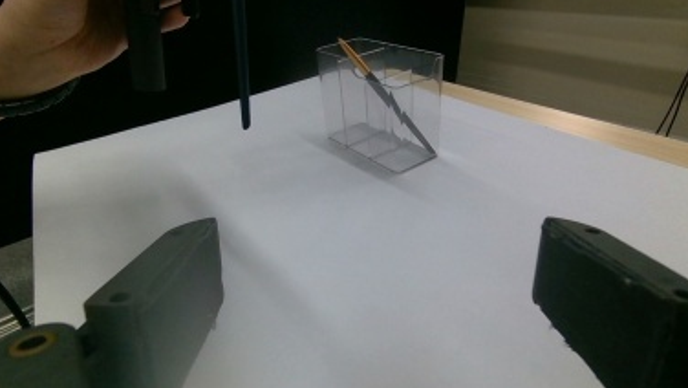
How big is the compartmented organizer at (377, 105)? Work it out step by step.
True span ≈ 13.2 cm
Edges: (379, 41), (379, 167)
Span in pixels = 167 - 41 = 126 px
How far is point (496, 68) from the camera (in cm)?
156.3
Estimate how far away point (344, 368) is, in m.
0.218
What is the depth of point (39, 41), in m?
0.272
